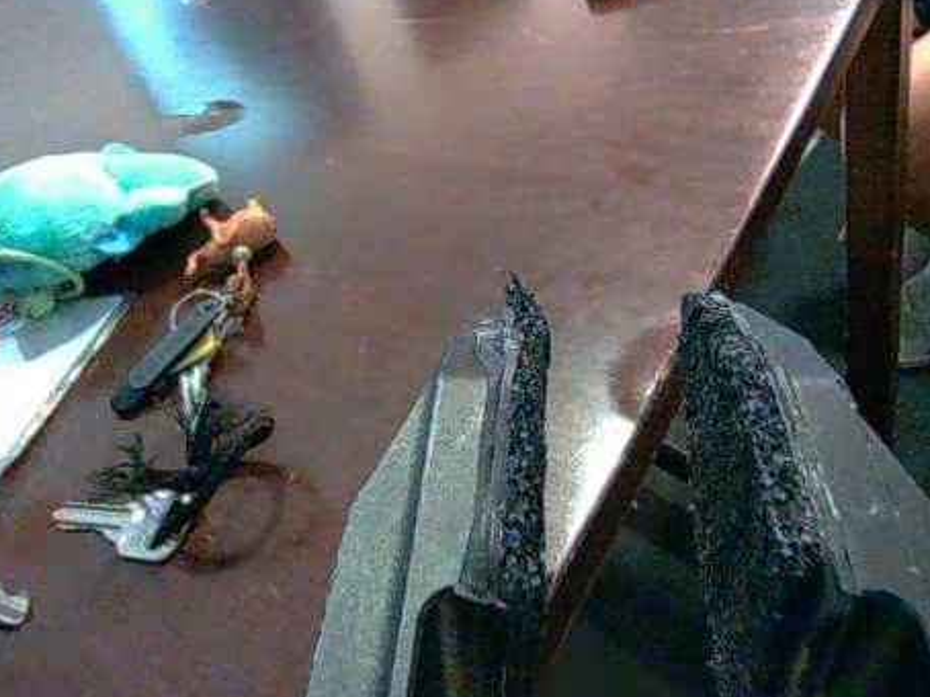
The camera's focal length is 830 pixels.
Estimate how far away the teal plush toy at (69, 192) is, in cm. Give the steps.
Physical size: about 4.6 cm
Opposite edges: (49, 157), (108, 258)
Size in pixels = sqrt((108 - 49)^2 + (258 - 157)^2) = 117 px
Distance from the camera = focal length * physical size / size in pixels = 830 * 4.6 / 117 = 32.6 cm
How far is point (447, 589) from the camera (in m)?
0.065
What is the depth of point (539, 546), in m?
0.071
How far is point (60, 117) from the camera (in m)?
0.476
